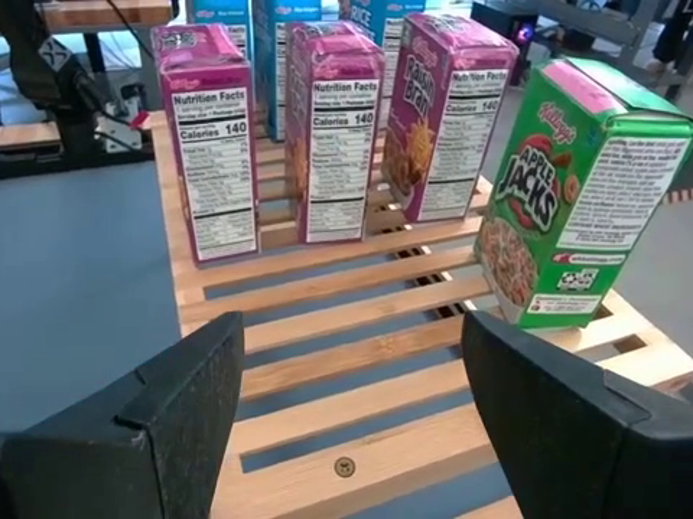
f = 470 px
Up or down relative to the camera picture to get the arm pointing at the blue cereal box at column 386, row 30? I'd say up.
As the gripper's camera sees it, which way, up or down, to aim at the green cereal box at column 601, row 144? Looks like up.
Are the gripper fingertips closer than 8.2 cm to the pink Raisin Bran box at column 456, row 58? no
Relative to my gripper, is the blue cereal box at column 386, row 30 on the left or the right? Right, that's it.
